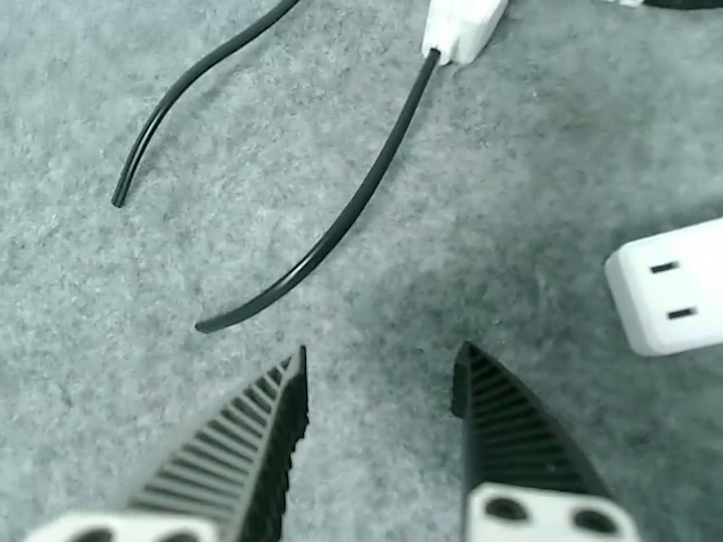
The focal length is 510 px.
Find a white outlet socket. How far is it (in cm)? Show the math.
Location: (674, 298)
Edge pixels: (660, 233), (689, 348)
Span in pixels = sqrt((689 - 660)^2 + (348 - 233)^2) = 119 px
Physical span ≈ 3.0 cm
Distance = focal length * physical span / span in pixels = 510 * 3.0 / 119 = 12.9 cm
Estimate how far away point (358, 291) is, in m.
0.163
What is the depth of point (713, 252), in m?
0.127
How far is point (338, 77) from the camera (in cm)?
18.2
